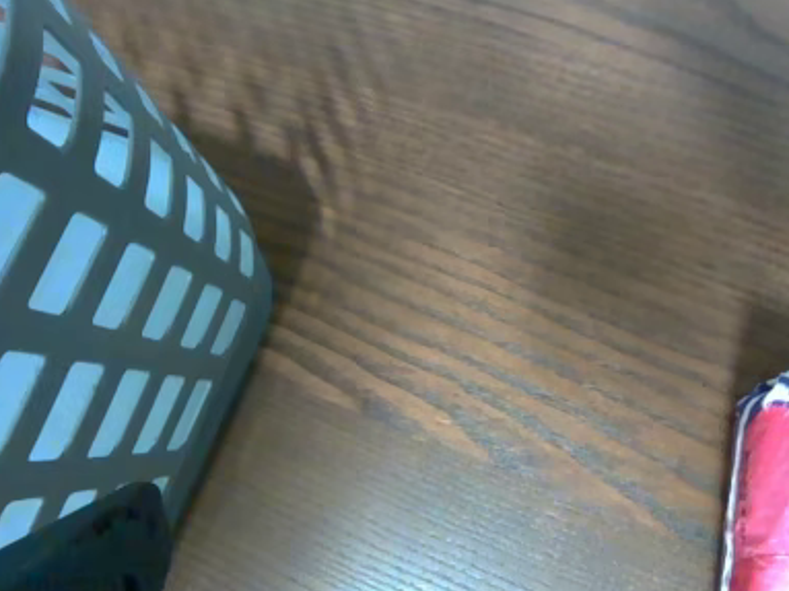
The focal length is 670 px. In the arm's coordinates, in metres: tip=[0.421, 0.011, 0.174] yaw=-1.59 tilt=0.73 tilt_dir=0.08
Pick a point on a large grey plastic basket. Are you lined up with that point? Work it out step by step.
Large grey plastic basket: pixel (50, 276)
Where the gripper would land if lowered vertically: (525, 489)
Error right in the image ~ -0.104 m
Error up in the image ~ 0.048 m
Image right, in the arm's axes = (cos(yaw), sin(yaw)) = (cos(-1.59), sin(-1.59)) = (-0.019, -1.000)
Image up, in the arm's axes = (-sin(yaw), cos(yaw)) = (1.000, -0.019)
Move = error right * image right + error up * image up = -0.104 * (-0.019, -1.000) + 0.048 * (1.000, -0.019) = (0.050, 0.103) m
New position = tip + move = (0.421, 0.011) + (0.050, 0.103) = (0.471, 0.114) m
Distance to move = sqrt(0.050**2 + 0.103**2) = 0.114 m
Lined up (within 0.02 m)? 0.114 >= 0.02, so no
